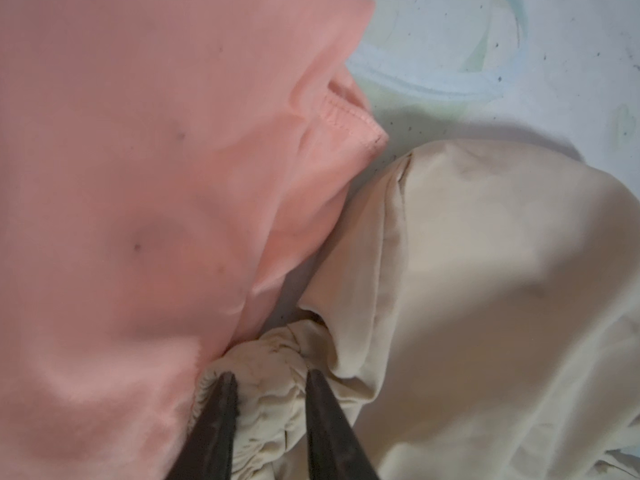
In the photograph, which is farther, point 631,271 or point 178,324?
point 631,271

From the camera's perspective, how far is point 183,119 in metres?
0.087

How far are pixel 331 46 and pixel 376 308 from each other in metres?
0.091

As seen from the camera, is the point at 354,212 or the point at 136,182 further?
the point at 354,212

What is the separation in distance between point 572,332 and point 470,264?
6.3cm

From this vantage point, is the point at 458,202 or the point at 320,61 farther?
the point at 458,202

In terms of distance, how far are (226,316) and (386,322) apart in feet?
0.213

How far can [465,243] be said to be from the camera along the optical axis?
0.594 ft

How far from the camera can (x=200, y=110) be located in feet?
0.290

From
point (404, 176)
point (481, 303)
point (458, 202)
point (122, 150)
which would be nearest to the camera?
point (122, 150)

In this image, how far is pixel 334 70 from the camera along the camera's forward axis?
0.101 m

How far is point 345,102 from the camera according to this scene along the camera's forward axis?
13.0 cm

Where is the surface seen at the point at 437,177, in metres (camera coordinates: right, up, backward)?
(0.055, 0.029, -0.155)

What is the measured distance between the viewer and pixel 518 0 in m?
0.209

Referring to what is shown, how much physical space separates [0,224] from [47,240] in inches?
0.49

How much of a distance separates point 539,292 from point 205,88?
21.9 cm

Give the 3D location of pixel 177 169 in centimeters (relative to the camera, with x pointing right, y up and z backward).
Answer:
(-4.6, 2.1, -9.1)

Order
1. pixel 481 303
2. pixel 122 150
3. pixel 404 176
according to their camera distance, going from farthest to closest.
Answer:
pixel 481 303 → pixel 404 176 → pixel 122 150

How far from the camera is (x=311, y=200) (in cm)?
13.6

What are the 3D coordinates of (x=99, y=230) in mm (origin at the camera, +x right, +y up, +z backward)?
(-70, 3, -86)

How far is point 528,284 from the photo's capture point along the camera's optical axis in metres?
0.210

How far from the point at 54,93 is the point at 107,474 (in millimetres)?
112

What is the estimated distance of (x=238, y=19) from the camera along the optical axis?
0.269 ft
